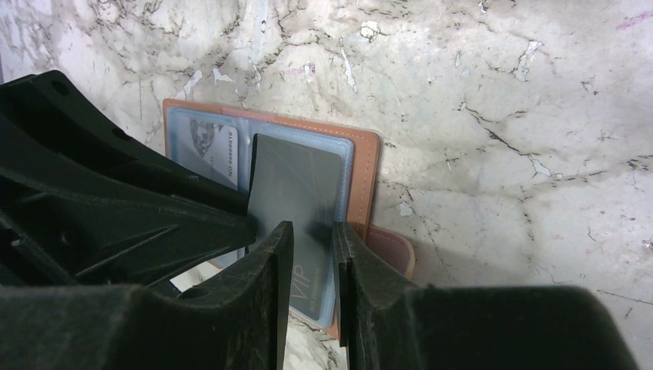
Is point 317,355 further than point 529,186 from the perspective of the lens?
Yes

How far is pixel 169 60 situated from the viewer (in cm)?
21.9

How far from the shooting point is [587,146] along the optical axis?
0.098 metres

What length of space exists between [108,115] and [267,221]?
21.4 centimetres

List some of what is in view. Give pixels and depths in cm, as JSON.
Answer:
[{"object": "dark grey card", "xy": [296, 189], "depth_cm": 16.0}]

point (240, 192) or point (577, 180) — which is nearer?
point (577, 180)

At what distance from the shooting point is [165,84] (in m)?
0.227

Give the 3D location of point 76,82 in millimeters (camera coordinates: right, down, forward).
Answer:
(-244, -102, 319)

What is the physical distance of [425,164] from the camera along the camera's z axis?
0.129m

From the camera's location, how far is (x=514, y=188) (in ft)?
0.367

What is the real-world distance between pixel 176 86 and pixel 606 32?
0.722 feet

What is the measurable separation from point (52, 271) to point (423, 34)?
0.188 meters

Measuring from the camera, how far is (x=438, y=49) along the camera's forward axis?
11.8 centimetres

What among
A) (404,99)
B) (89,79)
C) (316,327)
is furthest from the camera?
(89,79)

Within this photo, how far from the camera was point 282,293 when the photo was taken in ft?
0.354

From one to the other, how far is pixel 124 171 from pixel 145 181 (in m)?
0.010

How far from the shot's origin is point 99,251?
15.7 cm

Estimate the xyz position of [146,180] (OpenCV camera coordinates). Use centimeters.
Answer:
(-9.0, -0.3, 16.4)
